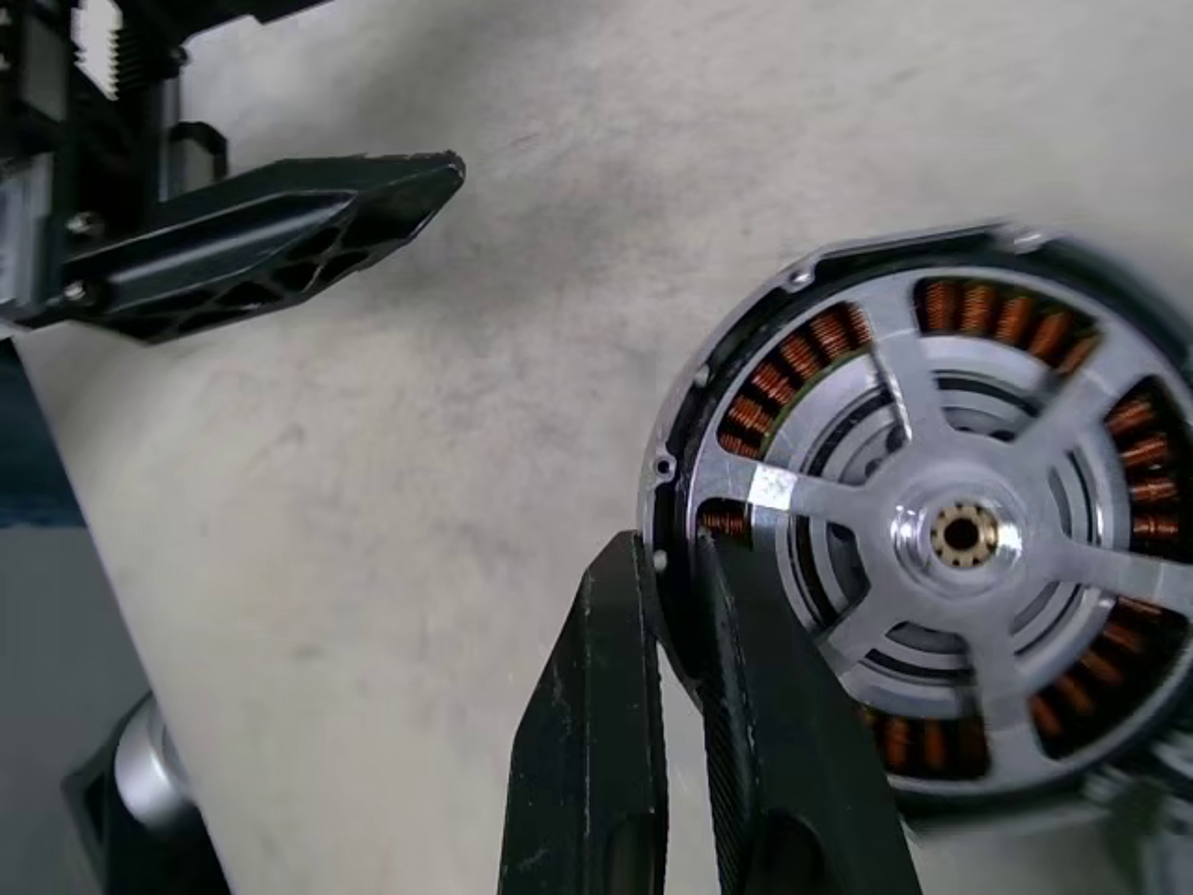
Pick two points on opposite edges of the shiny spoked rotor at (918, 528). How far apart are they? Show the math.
True size: about 6.9 cm
Edge pixels: (918, 239), (918, 793)
Size in pixels = 793 - 239 = 554 px
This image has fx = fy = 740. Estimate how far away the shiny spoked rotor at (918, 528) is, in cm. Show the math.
Depth = focal length * true size / size in pixels = 740 * 6.9 / 554 = 9.2 cm
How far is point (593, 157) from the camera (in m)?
0.20
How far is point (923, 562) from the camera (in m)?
0.09
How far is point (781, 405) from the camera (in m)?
0.10
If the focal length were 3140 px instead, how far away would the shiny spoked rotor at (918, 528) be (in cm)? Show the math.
Depth = focal length * true size / size in pixels = 3140 * 6.9 / 554 = 39.1 cm
